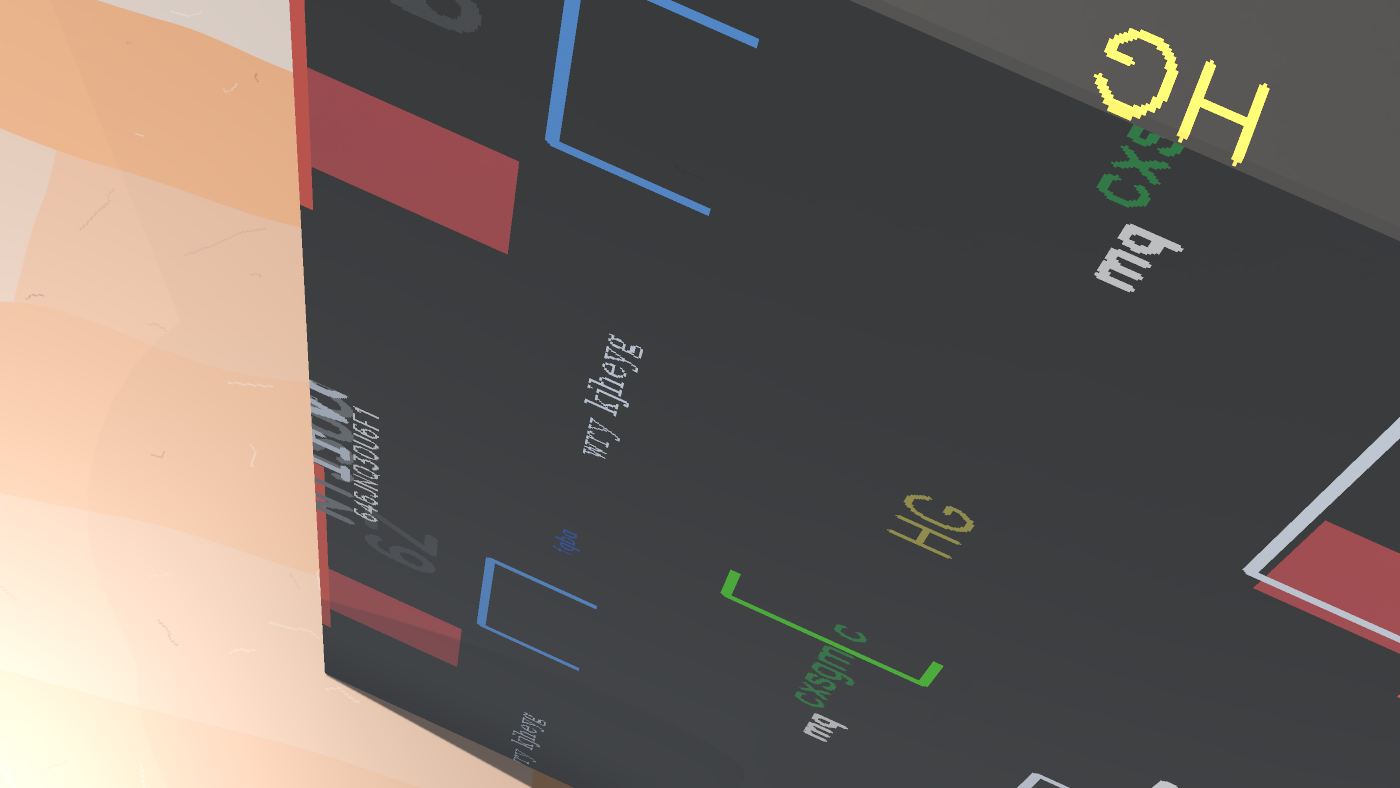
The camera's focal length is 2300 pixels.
Less than 0.1 metres between the lens and the spot at (591, 514)? Return JSON.
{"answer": false}
Tell me the distance from the viewpoint to the spot at (330, 129). Answer in metres. Return JSON.
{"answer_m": 0.265}
Which of these is closer to the viewer: the spot at (66, 605) or the spot at (842, 445)? Return JSON.
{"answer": "spot at (842, 445)"}
Along the viewing direction, how far away is the spot at (308, 570)? Answer in metres. Return JSON.
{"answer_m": 0.474}
